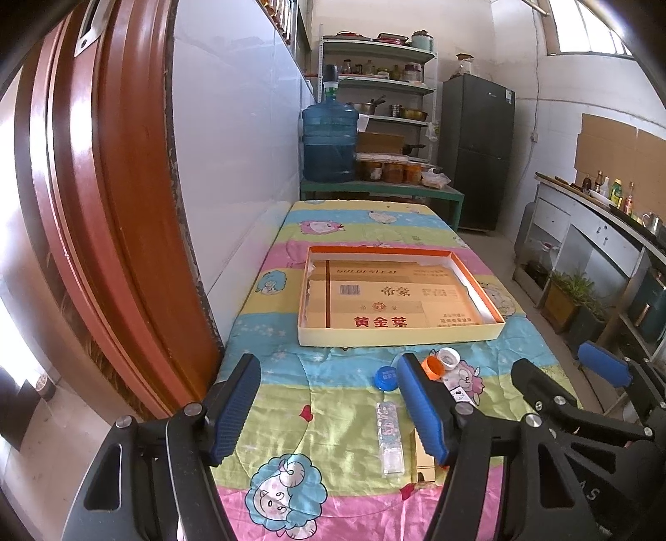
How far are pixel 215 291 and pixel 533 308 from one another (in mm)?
1635

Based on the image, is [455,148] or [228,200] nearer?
[228,200]

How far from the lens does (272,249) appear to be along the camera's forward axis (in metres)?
0.552

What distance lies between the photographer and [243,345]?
321 mm

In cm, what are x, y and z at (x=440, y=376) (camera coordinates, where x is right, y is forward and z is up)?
(13.1, 27.1, -10.2)

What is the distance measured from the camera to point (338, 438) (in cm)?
22.2

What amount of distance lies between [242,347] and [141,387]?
14.8 cm

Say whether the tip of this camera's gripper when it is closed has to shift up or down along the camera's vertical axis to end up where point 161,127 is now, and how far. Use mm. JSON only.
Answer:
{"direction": "up", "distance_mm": 177}

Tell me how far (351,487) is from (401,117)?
2401mm

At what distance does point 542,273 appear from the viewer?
121.7cm

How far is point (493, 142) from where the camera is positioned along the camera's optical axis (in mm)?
1585

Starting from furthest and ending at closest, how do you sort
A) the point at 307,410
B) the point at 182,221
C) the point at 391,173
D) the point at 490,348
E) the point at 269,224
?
the point at 391,173 > the point at 269,224 > the point at 490,348 > the point at 307,410 > the point at 182,221

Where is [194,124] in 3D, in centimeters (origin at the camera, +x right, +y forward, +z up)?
(-14.4, 20.1, 17.7)

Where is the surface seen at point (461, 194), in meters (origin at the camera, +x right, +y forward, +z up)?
(0.649, 1.076, 0.471)

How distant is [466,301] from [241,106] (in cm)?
50.1

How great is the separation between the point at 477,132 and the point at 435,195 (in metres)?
1.211

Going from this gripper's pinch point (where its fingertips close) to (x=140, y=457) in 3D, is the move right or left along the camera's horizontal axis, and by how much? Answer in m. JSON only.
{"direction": "left", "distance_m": 0.063}

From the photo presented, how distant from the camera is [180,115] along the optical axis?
172mm

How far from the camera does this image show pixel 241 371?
10.3 cm

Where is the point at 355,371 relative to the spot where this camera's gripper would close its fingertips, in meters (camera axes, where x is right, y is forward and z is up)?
(0.030, 0.161, -0.060)

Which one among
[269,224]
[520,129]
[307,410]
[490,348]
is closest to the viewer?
[307,410]

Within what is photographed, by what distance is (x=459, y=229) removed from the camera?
2134mm

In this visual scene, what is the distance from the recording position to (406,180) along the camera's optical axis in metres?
1.152

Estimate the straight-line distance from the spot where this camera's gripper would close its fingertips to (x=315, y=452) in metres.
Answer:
0.144

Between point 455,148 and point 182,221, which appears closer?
point 182,221

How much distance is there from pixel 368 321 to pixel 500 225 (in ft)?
8.161

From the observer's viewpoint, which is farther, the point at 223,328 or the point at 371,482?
the point at 223,328
